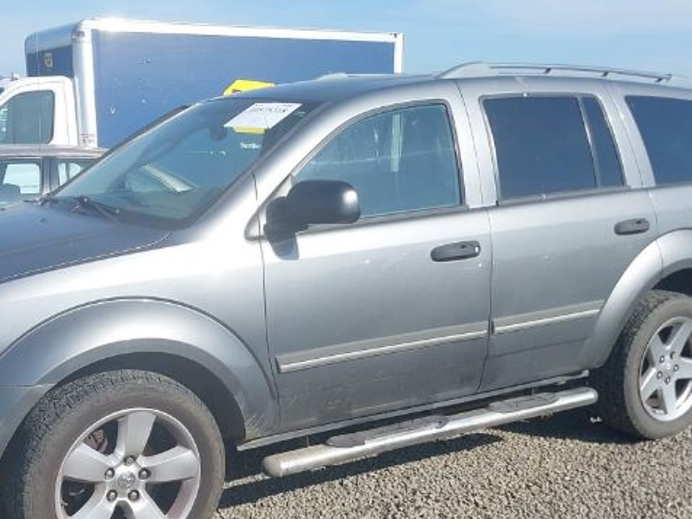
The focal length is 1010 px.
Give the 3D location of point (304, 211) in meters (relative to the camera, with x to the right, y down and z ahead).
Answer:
(-0.17, -0.19, 4.02)

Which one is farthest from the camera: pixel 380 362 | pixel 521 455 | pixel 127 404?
pixel 521 455

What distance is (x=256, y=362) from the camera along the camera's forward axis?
4.02m

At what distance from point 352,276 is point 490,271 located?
2.45 feet

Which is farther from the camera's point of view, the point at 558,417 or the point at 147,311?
the point at 558,417

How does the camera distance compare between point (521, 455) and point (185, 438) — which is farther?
point (521, 455)

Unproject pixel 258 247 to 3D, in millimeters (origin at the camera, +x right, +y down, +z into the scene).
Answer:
(-353, -47, 4041)

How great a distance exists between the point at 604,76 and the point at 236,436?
2922 millimetres

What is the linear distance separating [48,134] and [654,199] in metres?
9.16

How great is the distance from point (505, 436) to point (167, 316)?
245 cm

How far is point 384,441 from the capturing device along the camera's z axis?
4.31 metres

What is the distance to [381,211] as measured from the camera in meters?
4.44

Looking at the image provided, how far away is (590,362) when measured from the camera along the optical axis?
5187 mm

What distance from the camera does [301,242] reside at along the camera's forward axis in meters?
4.14

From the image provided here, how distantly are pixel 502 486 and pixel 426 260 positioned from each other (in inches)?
47.5

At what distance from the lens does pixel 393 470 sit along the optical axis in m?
4.97

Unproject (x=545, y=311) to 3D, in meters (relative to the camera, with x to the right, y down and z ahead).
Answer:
(0.94, 0.25, 4.88)

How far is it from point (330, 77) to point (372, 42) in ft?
34.4

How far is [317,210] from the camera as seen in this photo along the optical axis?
4010 millimetres

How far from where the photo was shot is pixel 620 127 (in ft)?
17.6

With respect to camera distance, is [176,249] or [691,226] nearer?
[176,249]

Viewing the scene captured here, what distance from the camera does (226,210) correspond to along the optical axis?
4047 millimetres

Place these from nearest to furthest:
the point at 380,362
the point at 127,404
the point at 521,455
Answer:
the point at 127,404
the point at 380,362
the point at 521,455
